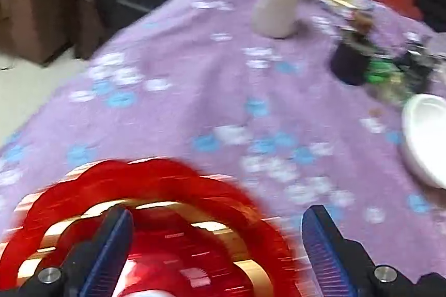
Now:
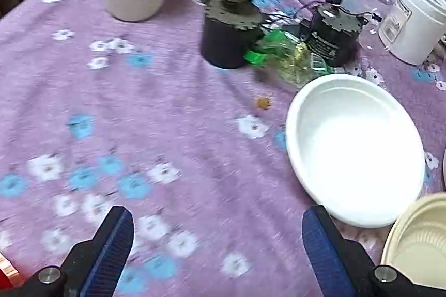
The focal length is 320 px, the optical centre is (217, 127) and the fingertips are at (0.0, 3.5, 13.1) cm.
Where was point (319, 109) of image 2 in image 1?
[419, 116]
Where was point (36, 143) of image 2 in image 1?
[222, 115]
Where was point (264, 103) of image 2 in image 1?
[377, 111]
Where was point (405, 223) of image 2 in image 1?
out of view
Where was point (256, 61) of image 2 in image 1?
[375, 81]
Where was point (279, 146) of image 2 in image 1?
[391, 140]
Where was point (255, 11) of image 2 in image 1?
[370, 44]
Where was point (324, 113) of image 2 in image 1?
[421, 120]
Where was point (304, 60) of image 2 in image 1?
[401, 84]
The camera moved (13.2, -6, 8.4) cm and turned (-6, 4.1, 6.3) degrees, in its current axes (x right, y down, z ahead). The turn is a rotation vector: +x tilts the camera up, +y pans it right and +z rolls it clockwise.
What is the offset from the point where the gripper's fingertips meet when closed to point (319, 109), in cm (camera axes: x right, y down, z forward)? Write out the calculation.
Match in image 1: (419, 116)
Lens distortion: too large to triangulate
Depth by eye ≈ 26.7 cm
Right of the camera ≈ 8.9 cm
Down from the camera ≈ -1.6 cm
From the fingertips = (right, down, depth) - fingertips = (8.9, -1.6, 26.7) - (0.0, 3.5, 13.1) = (8.9, -5.1, 13.6) cm
Between the fingers? no
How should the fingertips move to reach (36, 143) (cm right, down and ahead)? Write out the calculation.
Match in image 1: (222, 115)
Lens distortion: too large to triangulate
Depth by eye ≈ 23.9 cm
Right of the camera ≈ -15.3 cm
Down from the camera ≈ 1.4 cm
From the fingertips = (right, down, depth) - fingertips = (-15.3, 1.4, 23.9) - (0.0, 3.5, 13.1) = (-15.3, -2.1, 10.8) cm
Between the fingers? no
